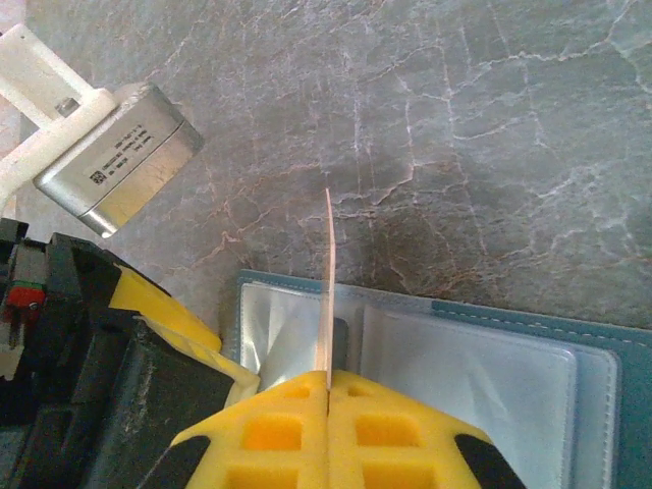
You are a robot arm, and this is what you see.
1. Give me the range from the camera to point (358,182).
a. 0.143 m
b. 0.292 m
a. 0.143 m
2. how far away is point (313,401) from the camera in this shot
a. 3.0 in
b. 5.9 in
a. 3.0 in
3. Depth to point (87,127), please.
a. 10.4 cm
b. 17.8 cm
a. 10.4 cm
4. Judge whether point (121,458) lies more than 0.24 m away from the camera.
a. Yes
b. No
b. No
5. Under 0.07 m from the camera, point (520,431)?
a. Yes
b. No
b. No
